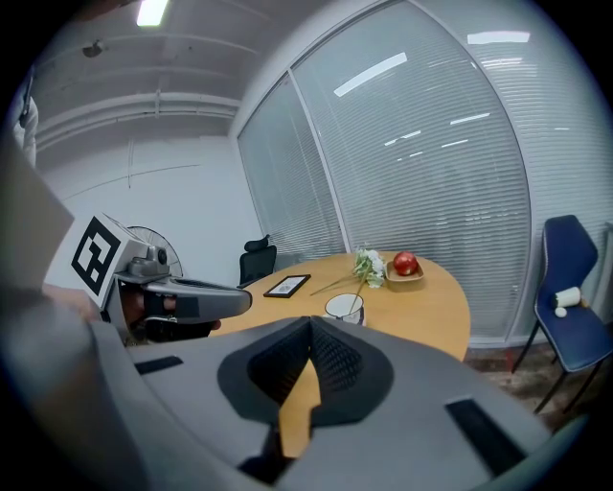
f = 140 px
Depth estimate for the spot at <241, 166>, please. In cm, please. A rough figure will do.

Estimated at 162 cm.

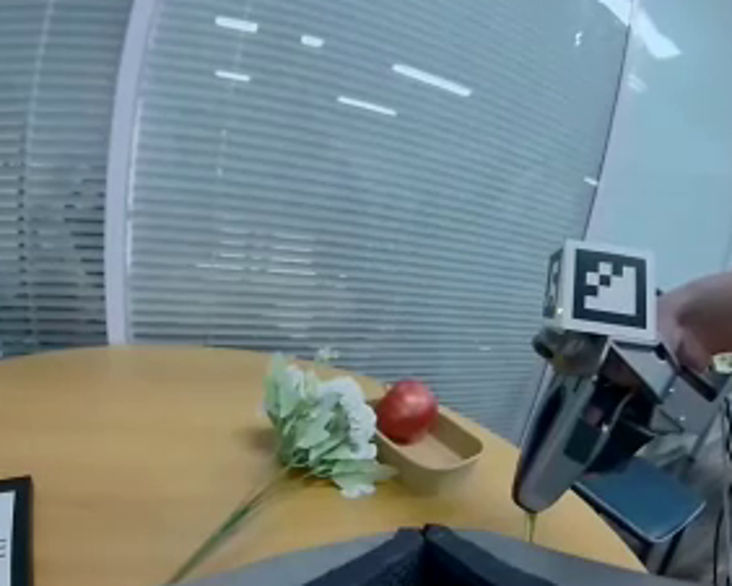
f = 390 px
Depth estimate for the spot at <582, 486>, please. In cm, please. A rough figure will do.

Estimated at 90 cm.

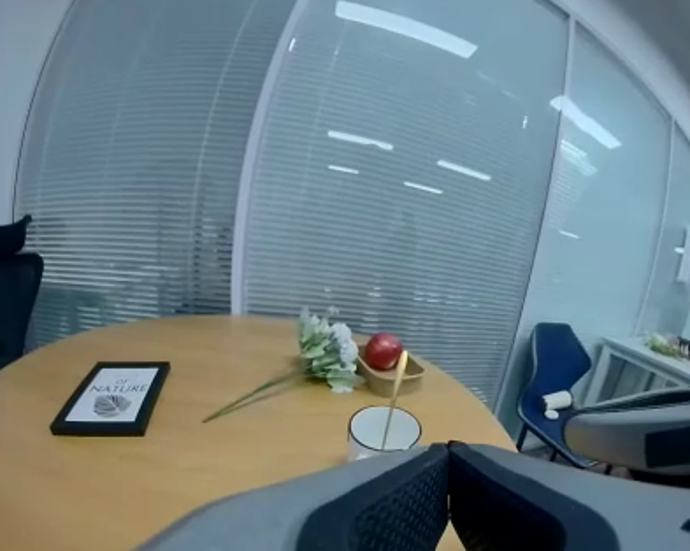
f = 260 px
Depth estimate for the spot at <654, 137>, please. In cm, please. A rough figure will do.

Estimated at 81 cm.

